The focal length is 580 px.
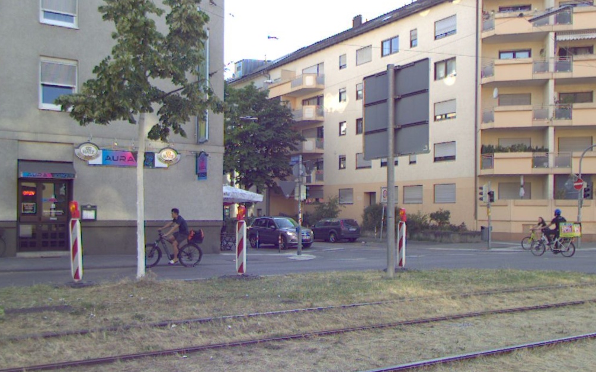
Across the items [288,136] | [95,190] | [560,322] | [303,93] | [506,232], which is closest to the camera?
[560,322]

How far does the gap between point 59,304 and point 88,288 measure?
4.38ft

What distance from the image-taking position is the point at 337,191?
1877 inches

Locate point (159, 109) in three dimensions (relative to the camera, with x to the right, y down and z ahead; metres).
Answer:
(-2.31, -1.23, 9.67)

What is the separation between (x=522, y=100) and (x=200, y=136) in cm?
2295

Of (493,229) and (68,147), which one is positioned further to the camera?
(493,229)

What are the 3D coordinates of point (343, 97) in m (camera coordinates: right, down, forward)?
(3.84, -7.17, 49.81)

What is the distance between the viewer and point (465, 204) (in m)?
39.0

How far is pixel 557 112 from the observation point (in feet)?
118

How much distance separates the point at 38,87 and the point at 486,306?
67.0ft

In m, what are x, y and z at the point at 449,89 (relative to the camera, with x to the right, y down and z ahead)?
(10.25, -6.28, 40.35)

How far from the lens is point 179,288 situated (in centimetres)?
967

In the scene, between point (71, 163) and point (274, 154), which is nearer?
point (71, 163)

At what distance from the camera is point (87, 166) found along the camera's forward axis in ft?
63.9

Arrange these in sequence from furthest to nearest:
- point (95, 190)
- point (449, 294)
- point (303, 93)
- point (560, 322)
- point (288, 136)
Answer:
1. point (303, 93)
2. point (288, 136)
3. point (95, 190)
4. point (449, 294)
5. point (560, 322)

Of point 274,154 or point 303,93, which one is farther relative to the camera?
point 303,93

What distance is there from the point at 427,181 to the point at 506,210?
6.72m

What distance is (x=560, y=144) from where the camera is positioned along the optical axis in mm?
37900

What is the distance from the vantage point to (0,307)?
24.9ft

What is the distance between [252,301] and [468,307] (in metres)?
3.13

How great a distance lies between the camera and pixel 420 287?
10412 mm

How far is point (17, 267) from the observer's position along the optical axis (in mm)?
15291

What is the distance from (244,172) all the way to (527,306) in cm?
3991
